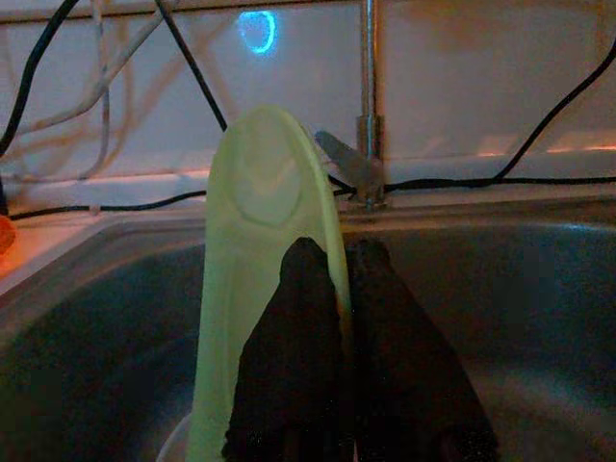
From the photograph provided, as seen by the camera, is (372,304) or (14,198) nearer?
(372,304)

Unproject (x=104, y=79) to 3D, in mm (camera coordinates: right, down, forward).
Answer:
(-203, -148, 384)

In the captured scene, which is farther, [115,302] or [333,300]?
[115,302]

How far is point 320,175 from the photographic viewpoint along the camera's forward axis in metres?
0.094

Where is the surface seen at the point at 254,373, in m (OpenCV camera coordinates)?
(-0.008, 0.023, 0.061)

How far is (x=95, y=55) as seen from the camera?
1.235 ft

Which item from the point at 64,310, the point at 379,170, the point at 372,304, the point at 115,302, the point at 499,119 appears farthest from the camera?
the point at 499,119

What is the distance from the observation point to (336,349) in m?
0.062

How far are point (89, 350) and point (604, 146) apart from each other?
515 millimetres

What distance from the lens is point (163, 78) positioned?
0.390 meters

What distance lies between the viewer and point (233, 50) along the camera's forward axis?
37.9cm

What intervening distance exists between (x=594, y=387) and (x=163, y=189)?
17.92 inches

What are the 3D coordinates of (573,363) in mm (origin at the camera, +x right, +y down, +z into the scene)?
(235, 120, 333)

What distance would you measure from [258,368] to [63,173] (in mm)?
464

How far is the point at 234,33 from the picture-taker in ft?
1.225

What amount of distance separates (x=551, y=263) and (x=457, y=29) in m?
0.234

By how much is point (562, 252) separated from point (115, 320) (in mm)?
371

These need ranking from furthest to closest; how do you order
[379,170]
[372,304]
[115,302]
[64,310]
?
[379,170] → [115,302] → [64,310] → [372,304]

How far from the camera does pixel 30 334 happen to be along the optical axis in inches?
9.11

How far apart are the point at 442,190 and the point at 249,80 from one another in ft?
0.763

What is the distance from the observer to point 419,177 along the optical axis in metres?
0.420

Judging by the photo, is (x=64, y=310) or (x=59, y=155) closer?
(x=64, y=310)

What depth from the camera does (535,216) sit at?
1.118 ft
